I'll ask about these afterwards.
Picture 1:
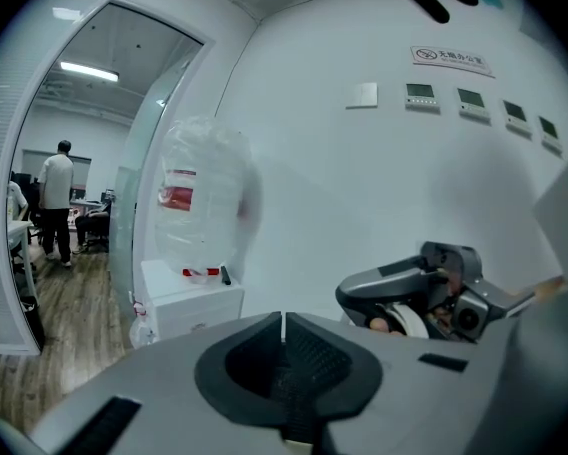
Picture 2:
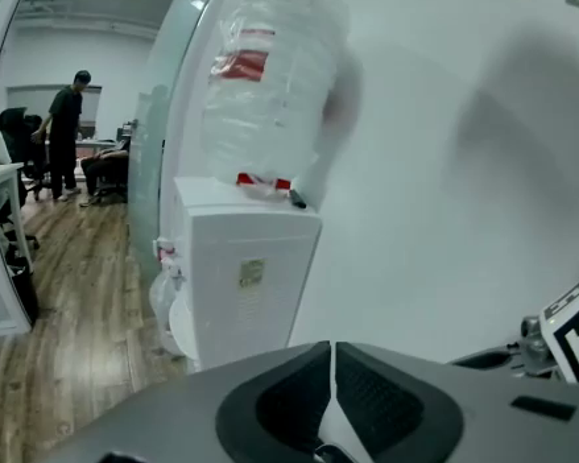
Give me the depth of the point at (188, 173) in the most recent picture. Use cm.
83.5 cm, roughly.
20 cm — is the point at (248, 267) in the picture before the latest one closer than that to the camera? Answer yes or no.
no
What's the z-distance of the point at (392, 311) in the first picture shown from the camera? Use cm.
The depth is 10.8 cm.
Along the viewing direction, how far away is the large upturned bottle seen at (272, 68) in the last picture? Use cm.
Maybe 29.7 cm.
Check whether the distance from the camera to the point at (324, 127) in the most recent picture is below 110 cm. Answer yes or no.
yes
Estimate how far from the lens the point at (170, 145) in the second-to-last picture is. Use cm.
About 31.3 cm.
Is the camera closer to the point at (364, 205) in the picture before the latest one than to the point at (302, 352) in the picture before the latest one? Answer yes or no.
no
